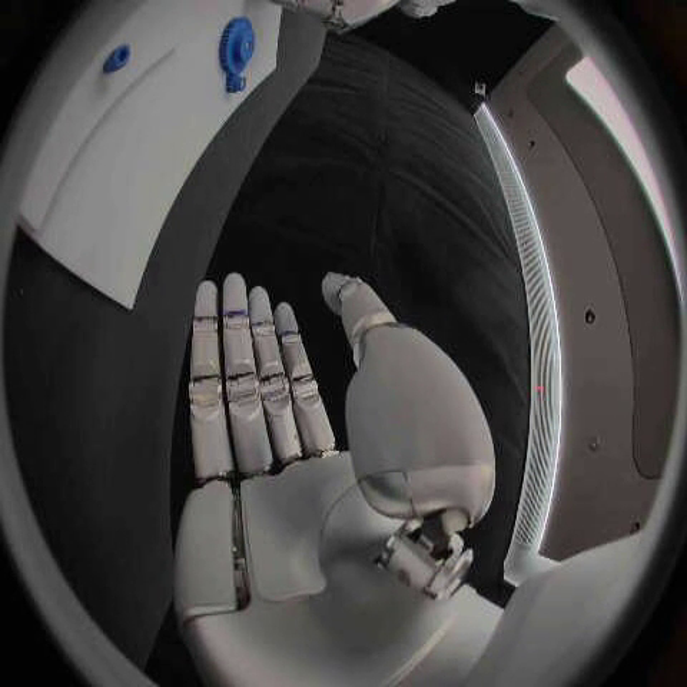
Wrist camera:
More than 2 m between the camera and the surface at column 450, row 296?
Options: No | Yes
No
